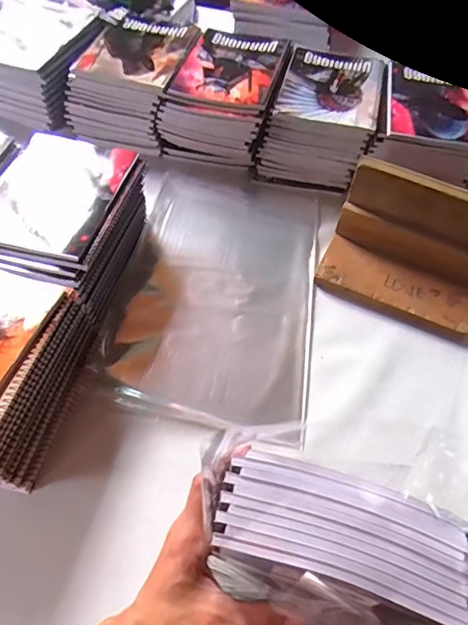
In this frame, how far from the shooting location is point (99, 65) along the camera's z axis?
724 mm

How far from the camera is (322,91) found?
28.10 inches

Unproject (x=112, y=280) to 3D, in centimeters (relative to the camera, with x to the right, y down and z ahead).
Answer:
(-15.6, -4.2, 61.1)

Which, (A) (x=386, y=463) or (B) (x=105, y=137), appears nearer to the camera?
(A) (x=386, y=463)

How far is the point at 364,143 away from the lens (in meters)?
0.702

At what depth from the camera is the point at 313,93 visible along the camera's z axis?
71.2cm

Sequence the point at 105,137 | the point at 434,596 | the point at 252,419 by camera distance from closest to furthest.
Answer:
the point at 434,596, the point at 252,419, the point at 105,137

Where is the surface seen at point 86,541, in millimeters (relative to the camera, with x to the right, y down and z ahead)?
(-141, 219, 454)

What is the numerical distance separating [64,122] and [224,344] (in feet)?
1.654

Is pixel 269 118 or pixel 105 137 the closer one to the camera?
pixel 269 118

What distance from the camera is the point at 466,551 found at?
0.278 metres

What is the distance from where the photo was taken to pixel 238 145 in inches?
28.53

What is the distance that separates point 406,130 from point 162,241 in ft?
1.242

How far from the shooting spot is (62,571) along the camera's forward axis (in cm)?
44.1

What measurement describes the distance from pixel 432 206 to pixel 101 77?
52.2 centimetres

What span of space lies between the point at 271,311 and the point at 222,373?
11.2 cm

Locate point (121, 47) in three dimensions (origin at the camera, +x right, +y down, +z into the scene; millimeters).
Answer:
(-180, -425, 763)

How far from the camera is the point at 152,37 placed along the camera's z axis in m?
0.783

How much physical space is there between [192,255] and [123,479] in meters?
0.313

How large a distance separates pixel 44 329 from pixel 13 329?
0.033 metres

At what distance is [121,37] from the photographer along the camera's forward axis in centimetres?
78.4

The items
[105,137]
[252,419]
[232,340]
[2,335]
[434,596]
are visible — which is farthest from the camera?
[105,137]
